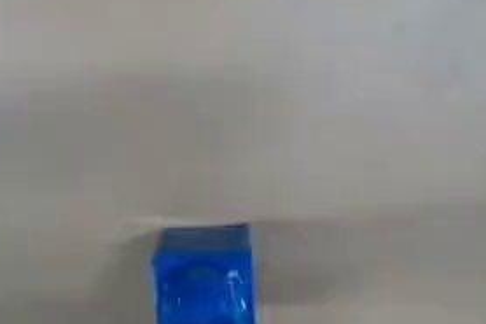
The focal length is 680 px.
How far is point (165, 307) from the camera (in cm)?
22.2
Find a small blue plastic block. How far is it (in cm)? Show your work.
Position in the image: (201, 263)
Opposite edges: (156, 299), (254, 294)
Apparent span = √((254 − 156)² + (299 − 294)²) = 98 px
True span ≈ 3.3 cm
Distance from the camera = focal length × true span / apparent span = 680 × 3.3 / 98 = 22.9 cm
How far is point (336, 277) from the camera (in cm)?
26.0
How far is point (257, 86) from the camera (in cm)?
25.6
